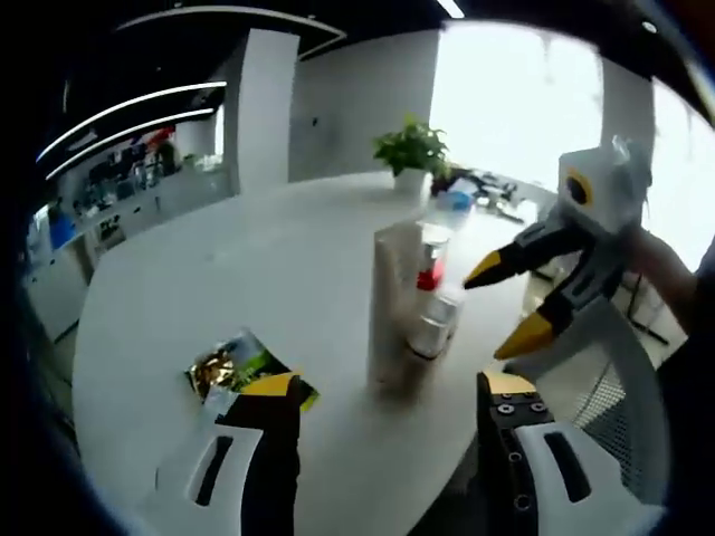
> Find the distance between the green potted plant at pixel (410, 147) and the camera.
35.7 inches
> Does the point at (479, 260) lie beyond 41 inches of the camera? Write 1 for yes and 0 for no.
0
> I want to know how far the point at (303, 298) is from the camera.
14.1 inches
> Assess if the point at (255, 118) is at a larger distance from the camera than the point at (351, 143). Write 1 for yes and 0 for no.
0
